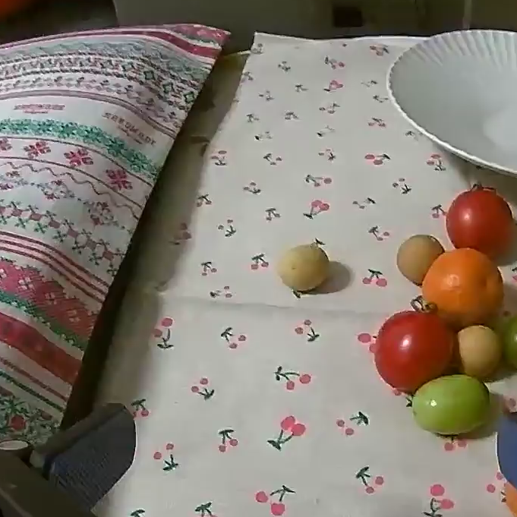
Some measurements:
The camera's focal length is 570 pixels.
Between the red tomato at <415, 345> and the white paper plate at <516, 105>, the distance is 27 cm.
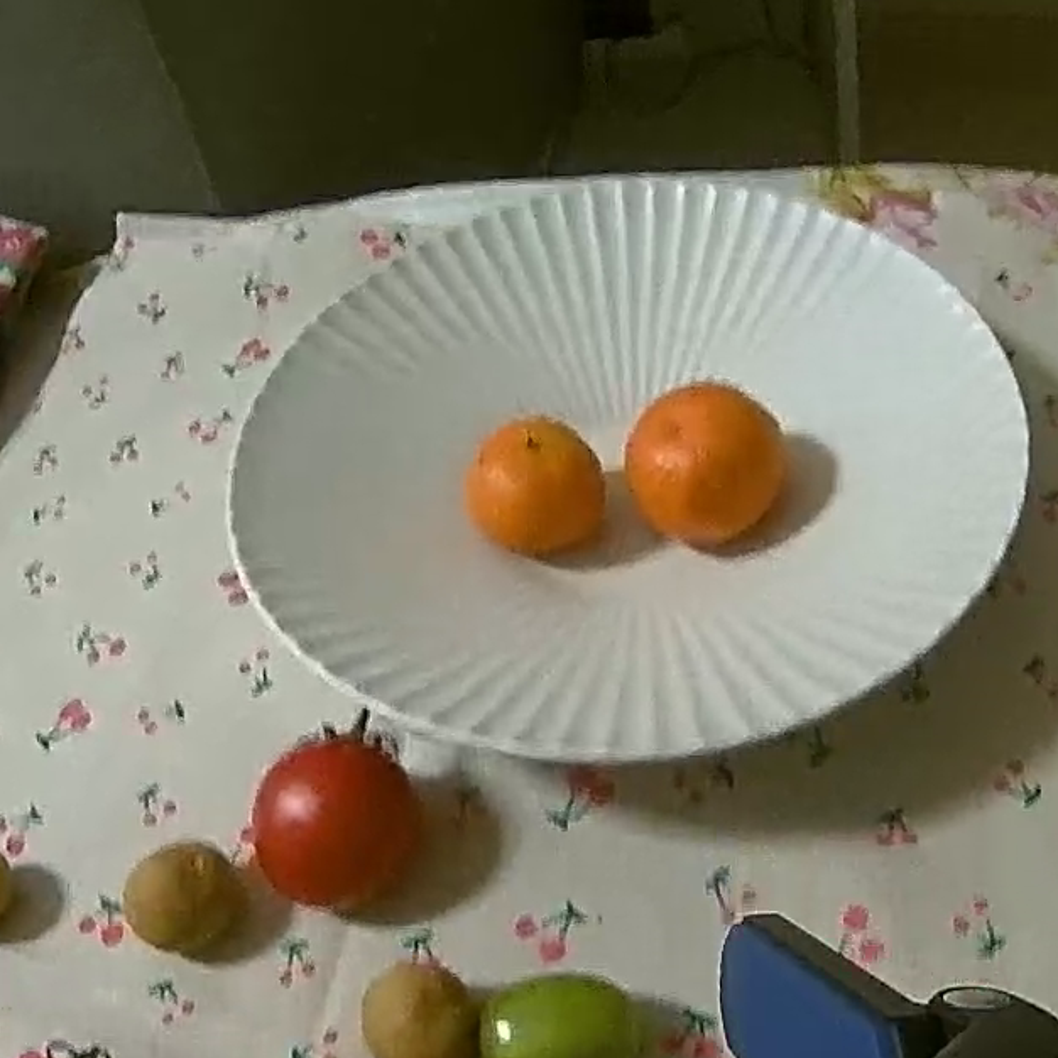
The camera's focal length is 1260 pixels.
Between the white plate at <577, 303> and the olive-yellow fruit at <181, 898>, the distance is 21 cm.
